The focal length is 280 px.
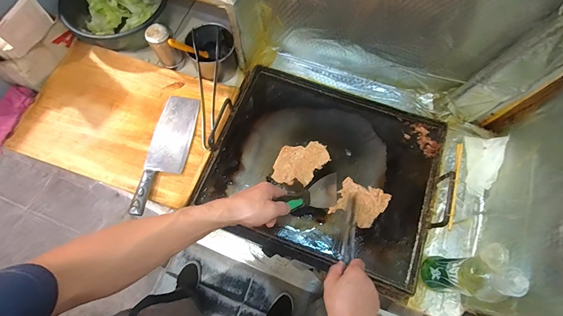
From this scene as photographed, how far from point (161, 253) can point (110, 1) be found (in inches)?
28.51

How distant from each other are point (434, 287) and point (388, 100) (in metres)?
0.430

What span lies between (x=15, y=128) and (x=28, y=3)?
27.5 cm

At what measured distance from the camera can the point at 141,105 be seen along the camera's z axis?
669 millimetres

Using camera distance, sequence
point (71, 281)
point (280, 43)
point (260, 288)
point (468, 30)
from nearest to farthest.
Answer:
point (71, 281) < point (468, 30) < point (280, 43) < point (260, 288)

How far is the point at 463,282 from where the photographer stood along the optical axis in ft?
1.513

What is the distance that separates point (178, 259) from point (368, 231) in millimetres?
915

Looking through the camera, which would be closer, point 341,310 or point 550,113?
point 341,310

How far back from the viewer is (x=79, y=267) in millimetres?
320

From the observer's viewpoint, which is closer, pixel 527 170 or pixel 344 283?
pixel 344 283

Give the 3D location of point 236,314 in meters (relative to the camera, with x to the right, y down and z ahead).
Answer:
(-0.181, 0.631, 1.130)

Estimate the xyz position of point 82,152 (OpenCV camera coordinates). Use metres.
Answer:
(-0.449, -0.012, 0.634)

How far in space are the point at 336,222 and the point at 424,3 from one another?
0.452 metres

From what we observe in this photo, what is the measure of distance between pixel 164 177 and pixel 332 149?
384mm

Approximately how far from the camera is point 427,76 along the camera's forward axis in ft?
2.123

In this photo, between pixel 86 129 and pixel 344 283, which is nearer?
pixel 344 283

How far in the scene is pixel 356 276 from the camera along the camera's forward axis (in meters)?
0.447

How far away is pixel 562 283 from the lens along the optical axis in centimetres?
39.6

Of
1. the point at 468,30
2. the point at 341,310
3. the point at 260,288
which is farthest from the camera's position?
the point at 260,288

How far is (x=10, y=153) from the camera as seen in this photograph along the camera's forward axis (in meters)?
1.312

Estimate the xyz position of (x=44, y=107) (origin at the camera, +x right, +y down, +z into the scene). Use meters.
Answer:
(-0.557, -0.120, 0.657)

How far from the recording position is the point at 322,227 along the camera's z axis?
606 mm

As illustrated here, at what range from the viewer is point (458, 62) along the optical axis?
58.2 cm
